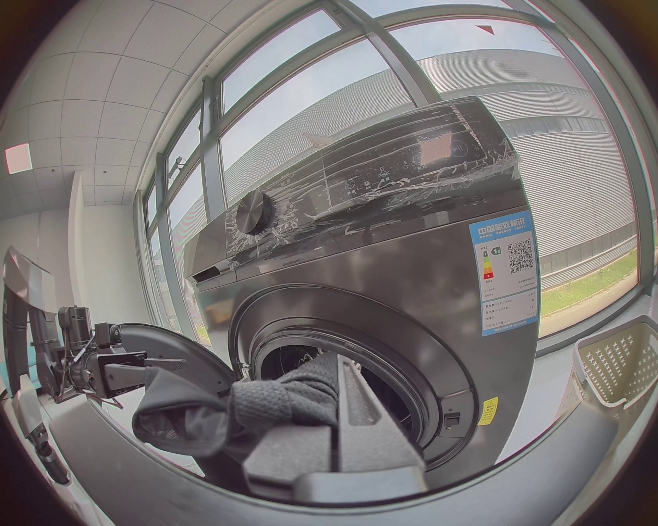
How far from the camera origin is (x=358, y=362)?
20.1cm

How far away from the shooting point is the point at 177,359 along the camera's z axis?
0.830 feet

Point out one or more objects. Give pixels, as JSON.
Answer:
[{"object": "bunched cloth", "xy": [288, 400]}, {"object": "pale perforated laundry basket", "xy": [617, 363]}]

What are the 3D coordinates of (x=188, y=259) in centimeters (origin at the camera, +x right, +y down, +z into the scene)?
(-32.4, -0.9, 34.5)

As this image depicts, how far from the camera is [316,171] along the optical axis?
185mm

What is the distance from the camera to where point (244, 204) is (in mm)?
223

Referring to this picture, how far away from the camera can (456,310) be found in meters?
0.145

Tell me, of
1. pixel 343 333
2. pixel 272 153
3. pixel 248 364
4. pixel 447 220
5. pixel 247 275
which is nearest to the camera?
pixel 447 220

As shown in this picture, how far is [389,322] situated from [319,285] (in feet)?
0.287

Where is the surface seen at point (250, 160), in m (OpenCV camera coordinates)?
(-0.574, -0.751, 1.123)

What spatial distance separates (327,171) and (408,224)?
0.332 feet

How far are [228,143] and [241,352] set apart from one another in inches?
65.54

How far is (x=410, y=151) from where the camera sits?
0.138 metres

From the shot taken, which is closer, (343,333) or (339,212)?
(339,212)

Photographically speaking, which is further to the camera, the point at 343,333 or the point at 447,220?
the point at 343,333

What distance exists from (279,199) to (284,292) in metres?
0.120

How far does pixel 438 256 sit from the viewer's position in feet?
0.477

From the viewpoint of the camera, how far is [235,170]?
1.208 metres
